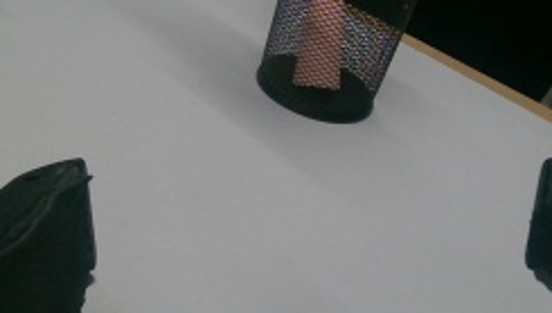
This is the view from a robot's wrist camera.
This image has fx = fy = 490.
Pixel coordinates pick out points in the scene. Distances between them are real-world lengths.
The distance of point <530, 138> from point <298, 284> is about 26.8 centimeters.
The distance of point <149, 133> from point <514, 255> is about 19.5 centimeters.
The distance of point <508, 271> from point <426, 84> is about 20.7 centimeters.
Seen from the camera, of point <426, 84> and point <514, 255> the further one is point <426, 84>.
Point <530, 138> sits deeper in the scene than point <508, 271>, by 13.9 centimeters.
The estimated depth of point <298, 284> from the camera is 19.5 centimeters.
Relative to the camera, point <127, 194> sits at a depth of 21.0 centimeters.
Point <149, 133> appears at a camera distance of 24.9 centimeters.
